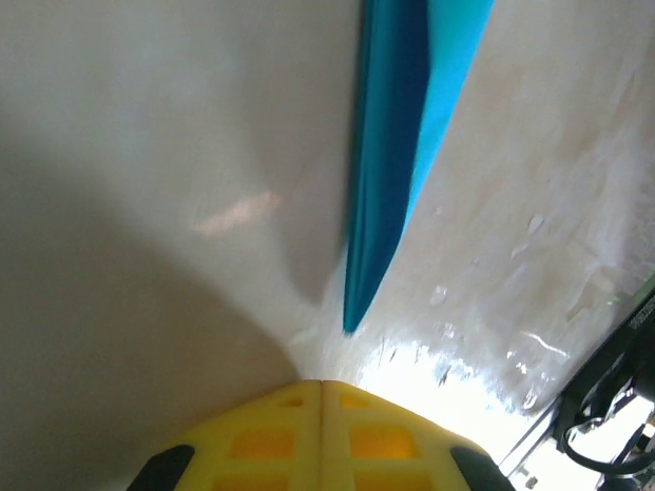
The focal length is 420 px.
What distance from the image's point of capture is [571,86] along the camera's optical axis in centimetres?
11.6

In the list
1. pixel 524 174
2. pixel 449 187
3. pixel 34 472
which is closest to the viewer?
pixel 34 472

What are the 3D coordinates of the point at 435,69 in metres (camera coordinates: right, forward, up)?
(0.018, 0.069, 0.029)

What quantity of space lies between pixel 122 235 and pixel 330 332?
4.9 centimetres

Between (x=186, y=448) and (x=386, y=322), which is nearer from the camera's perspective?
(x=186, y=448)

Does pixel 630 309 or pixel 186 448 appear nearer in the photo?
pixel 186 448

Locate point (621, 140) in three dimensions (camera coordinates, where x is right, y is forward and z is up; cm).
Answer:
(10.9, 15.5, 3.9)

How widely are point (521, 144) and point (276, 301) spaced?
7.9cm

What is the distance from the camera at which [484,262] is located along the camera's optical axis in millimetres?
123

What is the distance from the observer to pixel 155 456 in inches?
2.38

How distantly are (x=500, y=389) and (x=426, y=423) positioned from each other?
122 mm

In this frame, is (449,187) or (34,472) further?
(449,187)

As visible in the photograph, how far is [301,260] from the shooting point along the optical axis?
0.250ft

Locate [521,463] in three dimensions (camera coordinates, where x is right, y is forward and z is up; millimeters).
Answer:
(121, 257, -136)

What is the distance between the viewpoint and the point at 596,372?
0.27 meters

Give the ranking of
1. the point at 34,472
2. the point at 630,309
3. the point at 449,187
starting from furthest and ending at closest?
the point at 630,309
the point at 449,187
the point at 34,472

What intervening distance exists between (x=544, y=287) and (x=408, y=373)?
0.08 m

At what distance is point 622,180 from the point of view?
0.567 feet

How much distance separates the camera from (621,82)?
135 millimetres

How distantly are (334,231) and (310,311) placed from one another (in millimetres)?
17

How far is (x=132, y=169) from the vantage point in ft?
0.17

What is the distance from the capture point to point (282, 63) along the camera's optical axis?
2.35 inches
